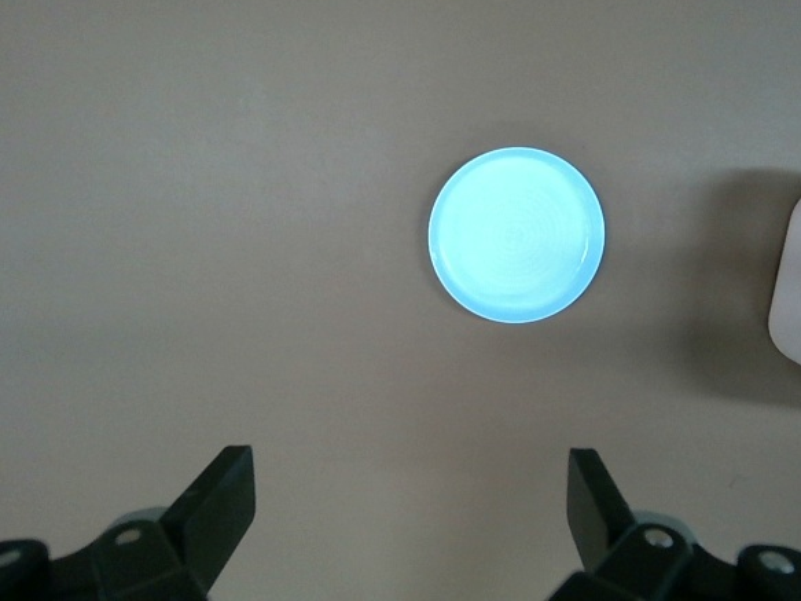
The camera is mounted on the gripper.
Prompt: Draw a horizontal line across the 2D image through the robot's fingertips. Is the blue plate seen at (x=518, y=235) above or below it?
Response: above

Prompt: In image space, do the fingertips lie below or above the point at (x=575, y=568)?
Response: above

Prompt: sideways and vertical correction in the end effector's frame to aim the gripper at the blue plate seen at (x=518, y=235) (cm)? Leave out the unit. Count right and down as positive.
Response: (9.0, -7.0)

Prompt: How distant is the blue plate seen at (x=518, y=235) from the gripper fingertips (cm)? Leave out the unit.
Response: 43.4

